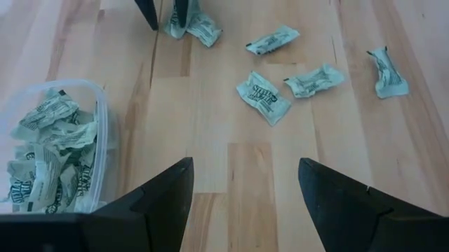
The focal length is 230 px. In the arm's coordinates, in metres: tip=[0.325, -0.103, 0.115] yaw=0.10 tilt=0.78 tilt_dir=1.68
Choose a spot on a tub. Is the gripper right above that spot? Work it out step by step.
Tub: pixel (57, 146)
Spot straight below the gripper: (239, 198)
Offset right in the picture ≈ -0.156 m
Offset up in the picture ≈ 0.038 m
Picture right, in the arm's axes = (cos(yaw), sin(yaw)) = (cos(0.10), sin(0.10)) = (0.995, 0.100)
Picture up, in the arm's axes = (-sin(yaw), cos(yaw)) = (-0.100, 0.995)
Move = offset right · picture right + offset up · picture up = -0.156 · (0.995, 0.100) + 0.038 · (-0.100, 0.995) = (-0.159, 0.022) m
Goal = tip + move = (0.325, -0.103) + (-0.159, 0.022) = (0.166, -0.081) m
Length of the move = √((-0.159)² + 0.022²) = 0.161 m
Lined up (within 0.02 m)? 0.161 ≥ 0.02, so no
